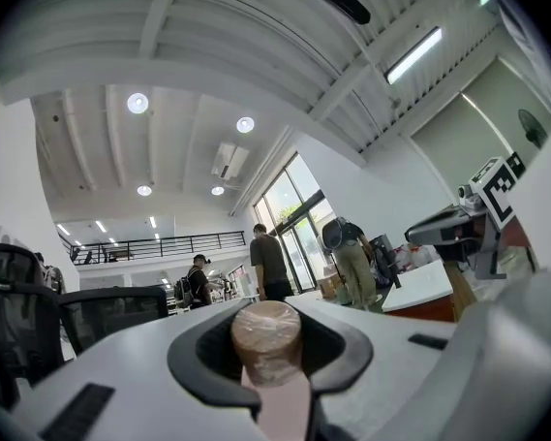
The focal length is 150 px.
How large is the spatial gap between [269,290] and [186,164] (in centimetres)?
563.5

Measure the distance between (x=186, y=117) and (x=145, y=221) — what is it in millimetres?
4324

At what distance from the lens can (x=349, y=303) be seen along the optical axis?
85.60 inches

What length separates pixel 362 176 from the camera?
3093 millimetres

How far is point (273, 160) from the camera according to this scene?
5224mm

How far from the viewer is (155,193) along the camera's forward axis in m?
5.207

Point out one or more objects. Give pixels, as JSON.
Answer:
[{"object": "bottle", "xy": [265, 339]}]

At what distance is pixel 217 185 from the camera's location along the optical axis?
6522 millimetres

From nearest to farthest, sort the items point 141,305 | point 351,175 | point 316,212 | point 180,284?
point 141,305, point 180,284, point 351,175, point 316,212

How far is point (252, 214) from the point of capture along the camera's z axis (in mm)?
6800

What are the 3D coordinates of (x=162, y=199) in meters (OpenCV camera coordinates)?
(-4.929, -0.990, 5.349)

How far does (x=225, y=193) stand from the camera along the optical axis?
22.995 feet

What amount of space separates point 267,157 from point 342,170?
2691 millimetres

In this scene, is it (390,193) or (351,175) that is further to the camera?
(351,175)

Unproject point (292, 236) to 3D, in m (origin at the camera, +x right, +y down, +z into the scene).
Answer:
(0.651, 0.610, 5.380)

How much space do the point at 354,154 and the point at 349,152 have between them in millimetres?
213

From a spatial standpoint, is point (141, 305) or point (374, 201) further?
point (374, 201)

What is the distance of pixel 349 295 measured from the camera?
88.59 inches
